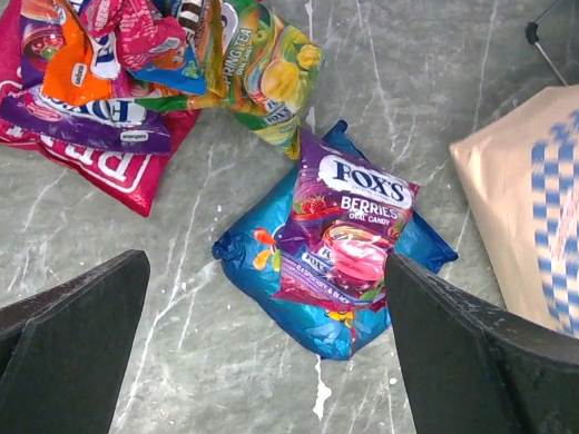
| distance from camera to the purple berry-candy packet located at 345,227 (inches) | 14.9 |
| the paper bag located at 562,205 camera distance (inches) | 14.2 |
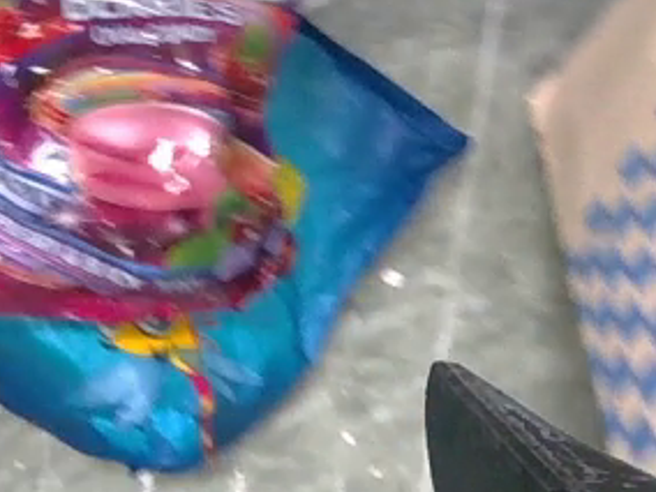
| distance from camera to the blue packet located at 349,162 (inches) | 14.0 |
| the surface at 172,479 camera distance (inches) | 13.4 |
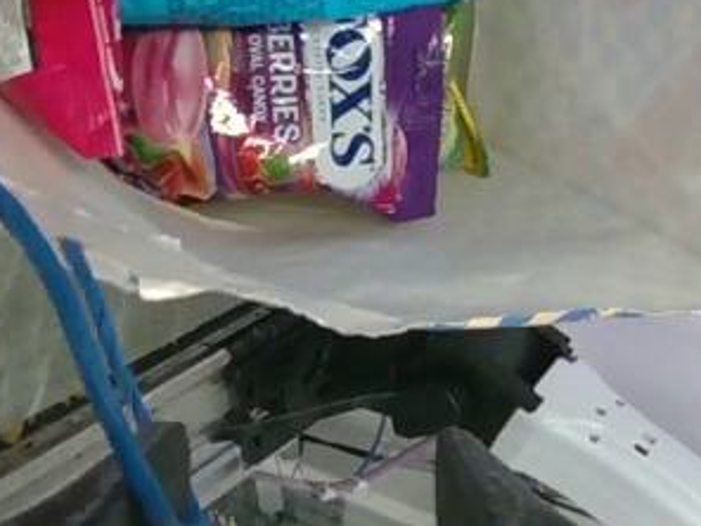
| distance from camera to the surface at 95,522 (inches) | 3.9 |
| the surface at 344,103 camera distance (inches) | 15.3 |
